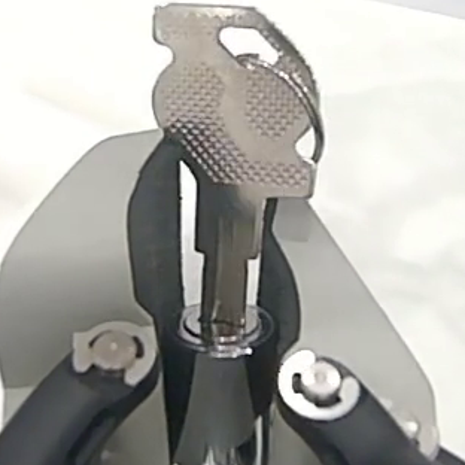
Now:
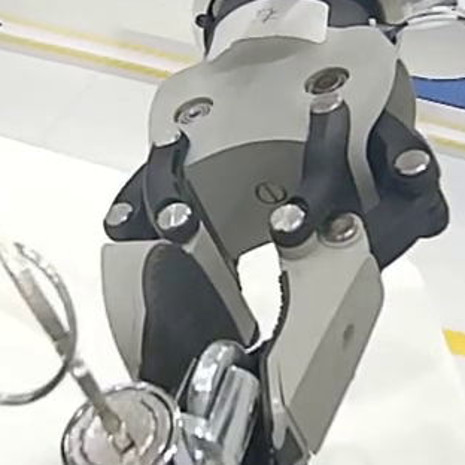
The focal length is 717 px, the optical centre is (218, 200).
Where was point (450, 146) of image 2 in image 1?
out of view
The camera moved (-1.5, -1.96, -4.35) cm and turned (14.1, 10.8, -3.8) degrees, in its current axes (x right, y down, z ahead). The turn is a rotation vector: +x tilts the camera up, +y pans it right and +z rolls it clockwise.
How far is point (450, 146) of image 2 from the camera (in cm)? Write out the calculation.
Same point in image 1: out of view, so can't triangulate
Depth by eye ≈ 315.1 cm
